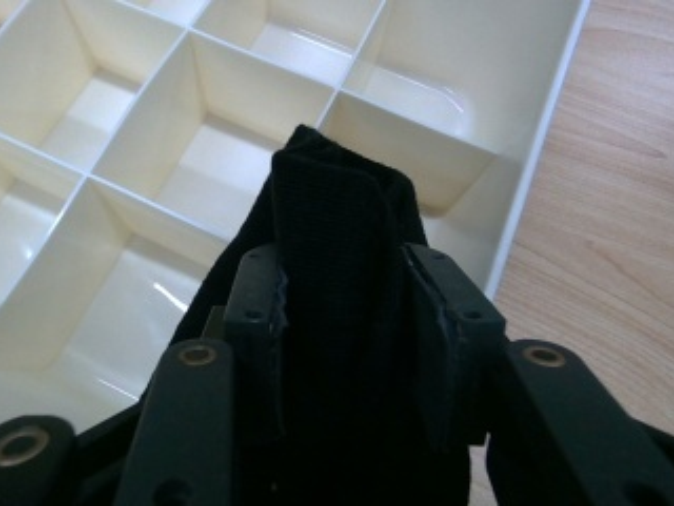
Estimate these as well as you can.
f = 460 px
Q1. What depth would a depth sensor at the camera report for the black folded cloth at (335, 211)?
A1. Roughly 9.1 centimetres

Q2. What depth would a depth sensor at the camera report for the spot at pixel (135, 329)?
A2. Roughly 16.6 centimetres

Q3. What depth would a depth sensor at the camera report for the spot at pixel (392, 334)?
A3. Roughly 8.9 centimetres

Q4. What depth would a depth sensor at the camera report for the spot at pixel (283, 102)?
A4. Roughly 16.9 centimetres

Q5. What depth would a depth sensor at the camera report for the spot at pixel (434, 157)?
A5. Roughly 16.3 centimetres

